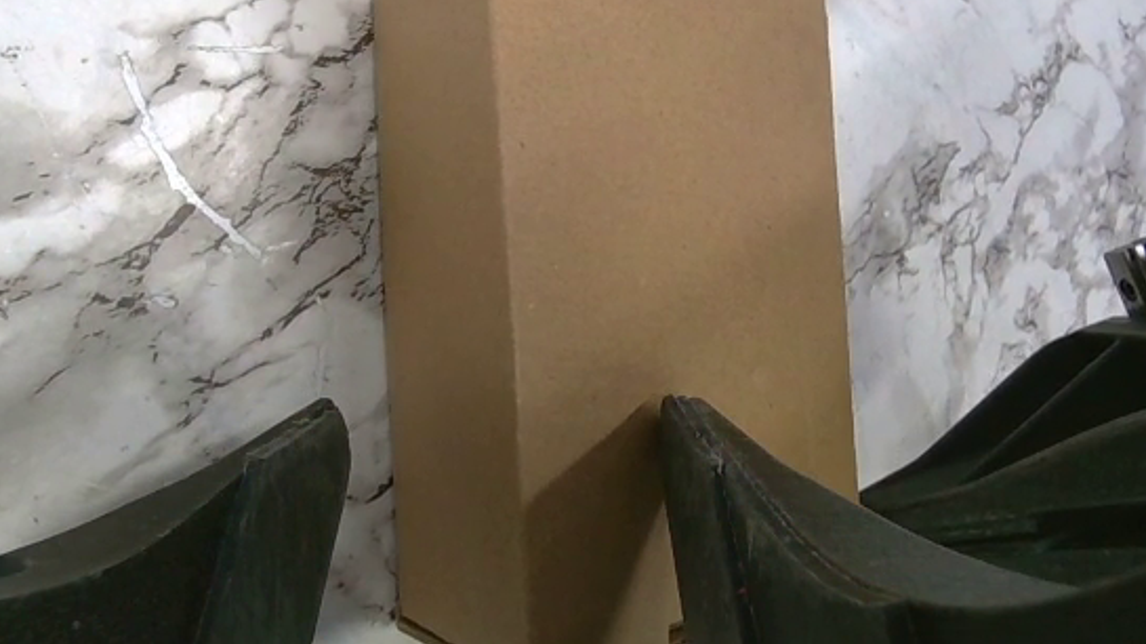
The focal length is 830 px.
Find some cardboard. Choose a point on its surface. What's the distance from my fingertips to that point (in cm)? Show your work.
Where the fingertips would meet: at (501, 416), depth ≈ 14.9 cm
Cardboard: at (610, 192), depth ≈ 14.6 cm
Ahead = object depth - fingertip depth = 14.6 - 14.9 = -0.3 cm
Right of the fingertips ≈ 1.9 cm
Down from the fingertips ≈ -4.0 cm
Straight-line distance = sqrt(ahead^2 + right^2 + down^2) = sqrt((-0.3)^2 + 1.9^2 + (-4.0)^2) = 4.4 cm
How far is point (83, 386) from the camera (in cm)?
14.1
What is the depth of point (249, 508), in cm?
9.7
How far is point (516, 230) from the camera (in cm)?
13.4
